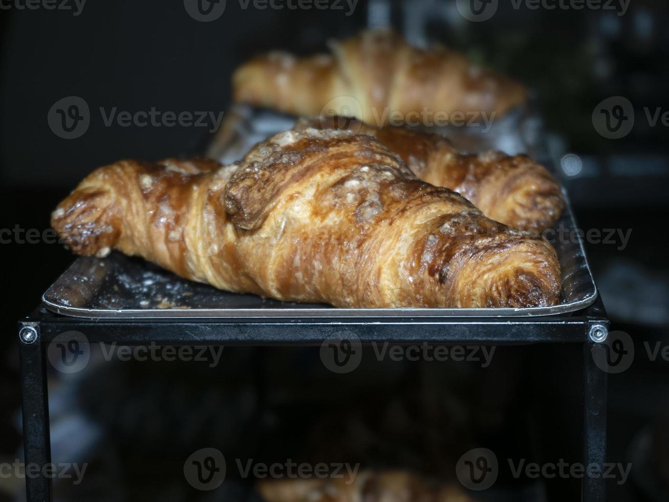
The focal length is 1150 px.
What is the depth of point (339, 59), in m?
0.621
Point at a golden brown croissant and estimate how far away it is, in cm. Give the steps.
Pixel: (313, 229)
Opposite edges: (67, 197), (557, 266)
Size in pixels = sqrt((557 - 67)^2 + (266 - 197)^2) = 495 px
Physical size ≈ 16.3 cm
Depth = focal length * physical size / size in pixels = 1150 * 16.3 / 495 = 37.9 cm
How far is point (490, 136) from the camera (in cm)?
55.2
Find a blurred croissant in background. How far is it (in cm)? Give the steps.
Pixel: (375, 82)
Opposite edges: (233, 78), (524, 87)
Size in pixels = sqrt((524 - 233)^2 + (87 - 78)^2) = 291 px
Physical size ≈ 15.5 cm
Depth = focal length * physical size / size in pixels = 1150 * 15.5 / 291 = 61.3 cm
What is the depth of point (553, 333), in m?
0.347
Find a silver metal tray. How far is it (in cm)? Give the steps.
Pixel: (202, 300)
Opposite edges: (46, 292), (568, 207)
Size in pixels = sqrt((568 - 46)^2 + (292 - 207)^2) = 529 px
Physical size ≈ 18.3 cm
Depth = focal length * physical size / size in pixels = 1150 * 18.3 / 529 = 39.8 cm
